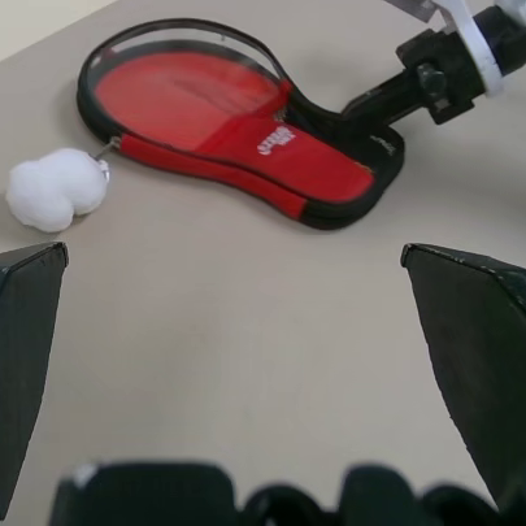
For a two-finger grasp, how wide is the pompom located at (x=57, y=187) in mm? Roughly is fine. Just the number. 42
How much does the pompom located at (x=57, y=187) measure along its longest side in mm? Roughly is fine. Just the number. 60
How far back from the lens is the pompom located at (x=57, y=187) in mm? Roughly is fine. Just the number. 297
